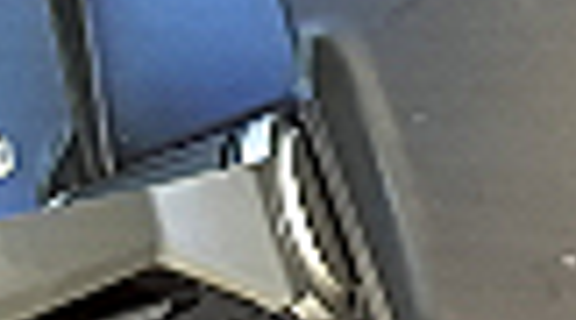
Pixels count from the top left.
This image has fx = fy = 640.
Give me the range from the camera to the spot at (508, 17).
36.1 centimeters.

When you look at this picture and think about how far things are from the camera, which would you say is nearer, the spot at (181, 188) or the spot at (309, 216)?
The spot at (181, 188).

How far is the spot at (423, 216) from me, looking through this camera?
36.8 centimeters.

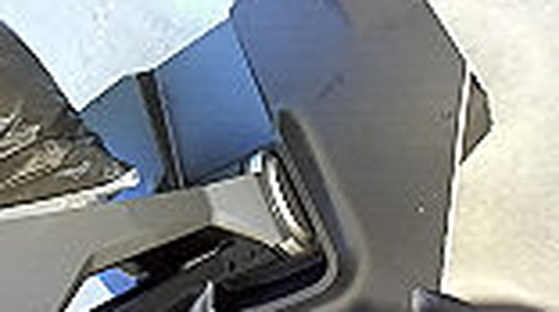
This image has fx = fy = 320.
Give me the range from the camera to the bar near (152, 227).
21.1 centimeters.

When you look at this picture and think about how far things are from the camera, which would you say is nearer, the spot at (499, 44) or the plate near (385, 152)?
The plate near (385, 152).

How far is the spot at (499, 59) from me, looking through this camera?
57.7 centimeters.

